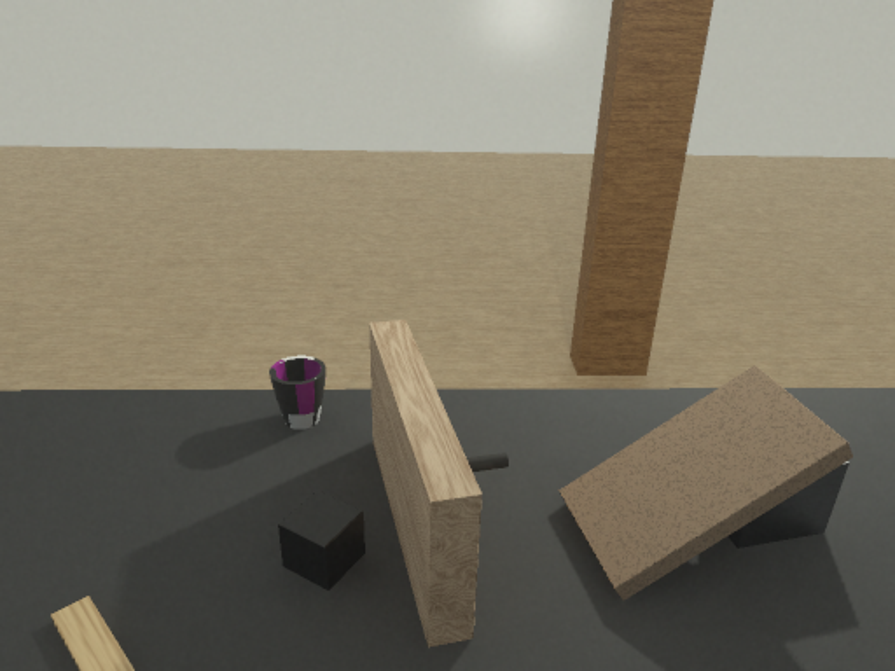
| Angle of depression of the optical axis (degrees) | 28° |
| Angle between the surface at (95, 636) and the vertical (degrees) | 90° |
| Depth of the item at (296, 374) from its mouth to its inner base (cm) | 5.1 centimetres |
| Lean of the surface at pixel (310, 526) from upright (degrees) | 89° |
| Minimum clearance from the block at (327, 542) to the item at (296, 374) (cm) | 12.6 centimetres |
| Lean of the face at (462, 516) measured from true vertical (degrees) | 0° |
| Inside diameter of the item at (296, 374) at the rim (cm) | 4.1 centimetres |
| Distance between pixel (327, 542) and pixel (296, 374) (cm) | 22.3 centimetres |
